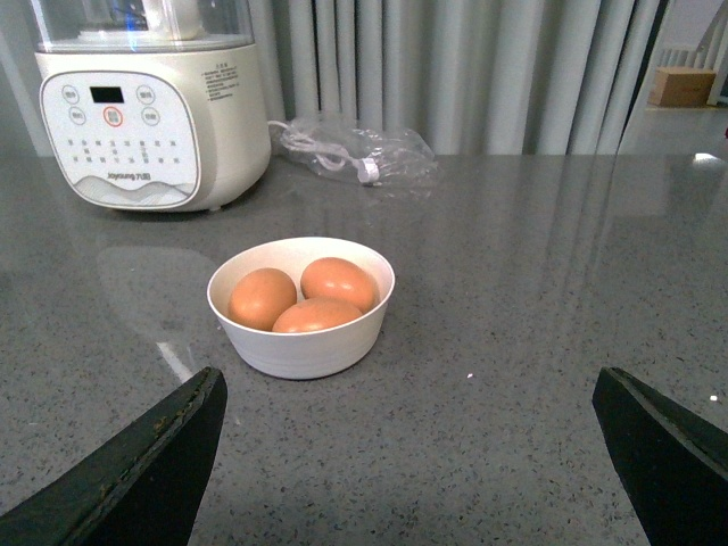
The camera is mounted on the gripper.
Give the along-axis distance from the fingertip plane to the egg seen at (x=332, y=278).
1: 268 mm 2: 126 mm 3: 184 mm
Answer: 3
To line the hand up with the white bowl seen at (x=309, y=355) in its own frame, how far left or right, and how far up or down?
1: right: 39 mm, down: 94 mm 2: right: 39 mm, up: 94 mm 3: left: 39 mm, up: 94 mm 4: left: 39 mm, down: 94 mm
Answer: 4
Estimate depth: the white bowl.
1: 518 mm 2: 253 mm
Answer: 2
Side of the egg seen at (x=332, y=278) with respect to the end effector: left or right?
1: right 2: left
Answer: 2
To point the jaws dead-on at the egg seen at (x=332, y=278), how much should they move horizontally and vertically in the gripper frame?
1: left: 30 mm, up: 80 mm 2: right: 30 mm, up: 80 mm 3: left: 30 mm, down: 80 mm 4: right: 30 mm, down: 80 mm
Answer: 3
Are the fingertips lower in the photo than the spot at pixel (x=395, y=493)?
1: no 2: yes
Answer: 1
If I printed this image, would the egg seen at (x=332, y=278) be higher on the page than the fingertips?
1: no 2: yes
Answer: 2
